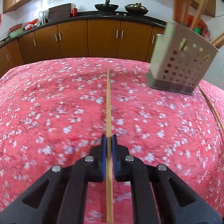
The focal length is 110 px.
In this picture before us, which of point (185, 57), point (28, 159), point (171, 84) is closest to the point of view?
point (28, 159)

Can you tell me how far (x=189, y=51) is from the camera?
0.422 ft

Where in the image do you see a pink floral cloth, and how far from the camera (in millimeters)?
[40,112], 146 millimeters

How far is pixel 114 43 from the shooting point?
3.623 ft

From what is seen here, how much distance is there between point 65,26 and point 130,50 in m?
0.88

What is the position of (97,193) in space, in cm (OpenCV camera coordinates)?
(-1.5, 8.8, 9.0)

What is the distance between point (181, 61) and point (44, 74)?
30.8cm

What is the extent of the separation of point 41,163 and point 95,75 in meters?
0.19

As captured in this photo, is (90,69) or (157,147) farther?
(90,69)

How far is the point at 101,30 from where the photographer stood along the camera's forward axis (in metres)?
0.97

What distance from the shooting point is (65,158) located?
11.0 cm

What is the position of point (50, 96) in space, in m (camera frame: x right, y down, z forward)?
(-0.113, -0.029, 0.171)

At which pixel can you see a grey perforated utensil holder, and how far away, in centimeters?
[180, 63], 15.5 centimeters

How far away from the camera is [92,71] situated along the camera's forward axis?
226mm

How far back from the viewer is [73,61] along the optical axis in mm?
260

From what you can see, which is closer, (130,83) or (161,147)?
(161,147)

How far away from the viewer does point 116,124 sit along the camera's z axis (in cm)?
14.6

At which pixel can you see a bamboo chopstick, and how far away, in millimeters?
[108,103], 156 millimeters

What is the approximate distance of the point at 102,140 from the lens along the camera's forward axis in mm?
105

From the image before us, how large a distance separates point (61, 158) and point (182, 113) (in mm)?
212
